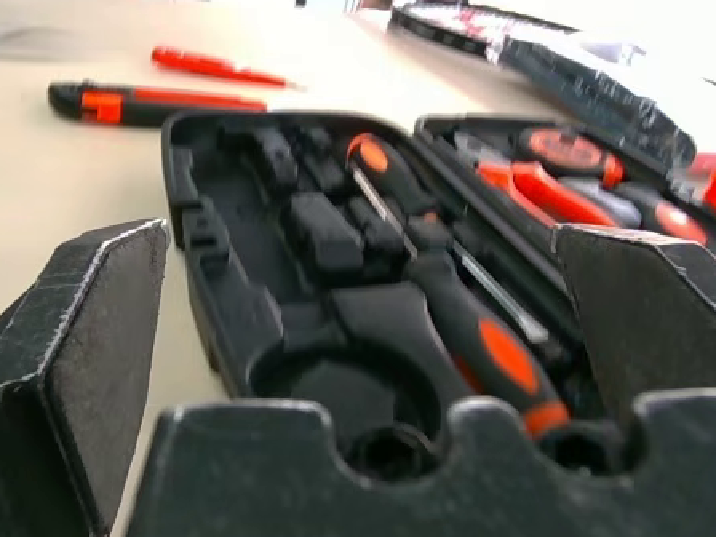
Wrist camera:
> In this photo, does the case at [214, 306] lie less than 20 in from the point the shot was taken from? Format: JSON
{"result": true}
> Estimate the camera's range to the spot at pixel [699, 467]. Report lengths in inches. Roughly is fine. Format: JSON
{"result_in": 2}
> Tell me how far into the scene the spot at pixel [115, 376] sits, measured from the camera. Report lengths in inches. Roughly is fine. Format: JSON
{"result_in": 3}
